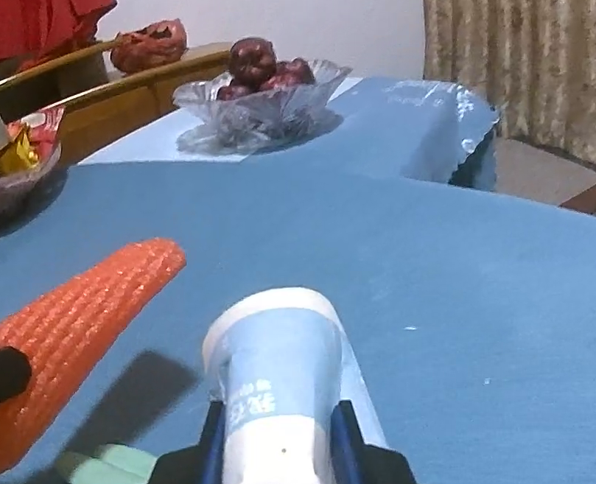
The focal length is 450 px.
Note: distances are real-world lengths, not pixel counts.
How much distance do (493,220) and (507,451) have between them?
0.220 m

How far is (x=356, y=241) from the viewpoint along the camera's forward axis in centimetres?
37.8

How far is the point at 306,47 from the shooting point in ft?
6.400

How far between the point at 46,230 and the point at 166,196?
163 millimetres

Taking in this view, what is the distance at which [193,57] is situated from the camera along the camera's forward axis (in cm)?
133.8

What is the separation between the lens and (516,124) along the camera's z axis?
202.6 centimetres

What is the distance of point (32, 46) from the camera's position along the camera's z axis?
41.44 inches

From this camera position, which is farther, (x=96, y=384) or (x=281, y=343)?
(x=96, y=384)

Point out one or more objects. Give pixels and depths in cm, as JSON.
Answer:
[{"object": "pale green paper scrap", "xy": [114, 472], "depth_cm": 19.0}, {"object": "blue-and-white printed wrap", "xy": [276, 398], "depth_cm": 9.4}]

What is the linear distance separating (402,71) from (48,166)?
2.132 meters

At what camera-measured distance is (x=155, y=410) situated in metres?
0.248

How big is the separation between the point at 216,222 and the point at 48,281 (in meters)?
0.181

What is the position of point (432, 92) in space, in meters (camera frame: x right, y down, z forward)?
(0.266, -0.302, 0.838)

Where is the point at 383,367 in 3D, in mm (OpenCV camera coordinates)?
(51, 73, 258)

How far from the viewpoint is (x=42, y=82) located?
110.7 cm

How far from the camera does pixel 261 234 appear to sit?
0.409 meters

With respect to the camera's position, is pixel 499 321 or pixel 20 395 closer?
pixel 20 395
